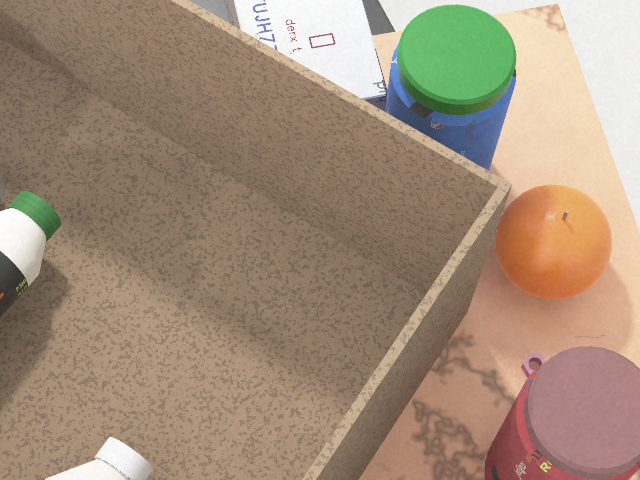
1. Hey, which is nearer the camera, the jar at (454, 79) or pixel (253, 198)?
The jar at (454, 79).
2. Hey, which is nearer the camera, pixel (23, 41) or pixel (269, 117)?
Pixel (269, 117).
3. Camera distance of pixel (541, 281)?
~0.727 meters.
4. Guess how far pixel (74, 206) is from the lens.
~0.785 meters.
5. How far does pixel (3, 450) lie from the point of view of this shot?
~0.719 meters.
